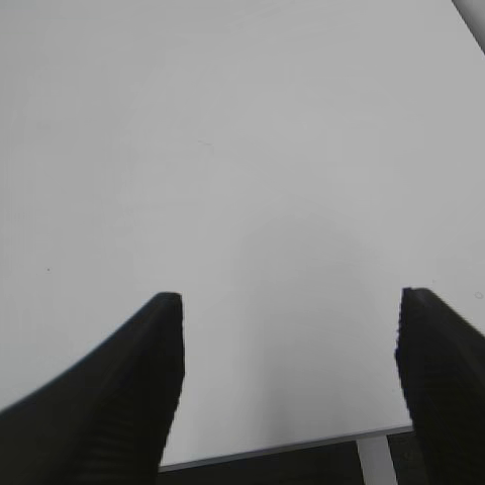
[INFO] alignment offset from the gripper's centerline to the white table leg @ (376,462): 2.2 inches right, 7.9 inches down
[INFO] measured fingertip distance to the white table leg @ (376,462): 9.6 inches
